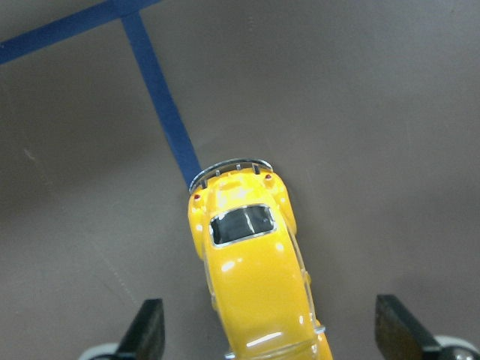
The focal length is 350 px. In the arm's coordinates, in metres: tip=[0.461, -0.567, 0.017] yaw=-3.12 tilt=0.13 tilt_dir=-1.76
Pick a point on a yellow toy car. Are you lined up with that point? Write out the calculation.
Yellow toy car: at (241, 214)
Spot straight below the gripper: (267, 305)
Gap right in the picture ≈ -0.011 m
Gap up in the picture ≈ 0.043 m
Picture right, in the arm's axes = (cos(yaw), sin(yaw)) = (cos(-3.12), sin(-3.12)) = (-1.000, -0.022)
Picture up, in the arm's axes = (-sin(yaw), cos(yaw)) = (0.022, -1.000)
Move = gap right × picture right + gap up × picture up = -0.011 × (-1.000, -0.022) + 0.043 × (0.022, -1.000) = (0.012, -0.043) m
New position = tip + move = (0.461, -0.567) + (0.012, -0.043) = (0.473, -0.610) m
Distance to move = √(0.012² + (-0.043)²) = 0.045 m
Lined up (within 0.02 m)? 0.045 ≥ 0.02, so no
